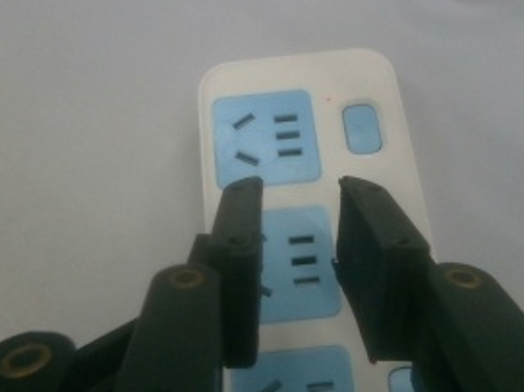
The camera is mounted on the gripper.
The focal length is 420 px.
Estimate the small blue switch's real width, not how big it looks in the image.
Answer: 1.1 centimeters
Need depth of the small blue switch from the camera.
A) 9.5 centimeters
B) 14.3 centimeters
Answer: B
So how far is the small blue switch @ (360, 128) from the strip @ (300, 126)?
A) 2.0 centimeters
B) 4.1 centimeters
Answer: A
